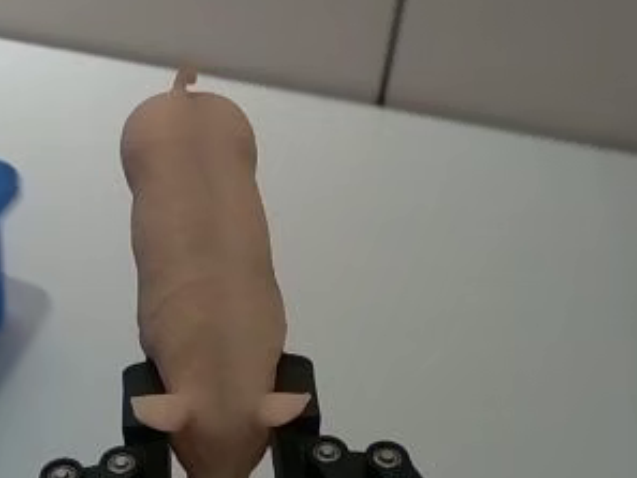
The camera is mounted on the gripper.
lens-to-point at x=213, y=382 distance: 160 mm
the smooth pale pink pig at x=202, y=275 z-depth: 164 mm
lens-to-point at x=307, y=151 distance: 492 mm
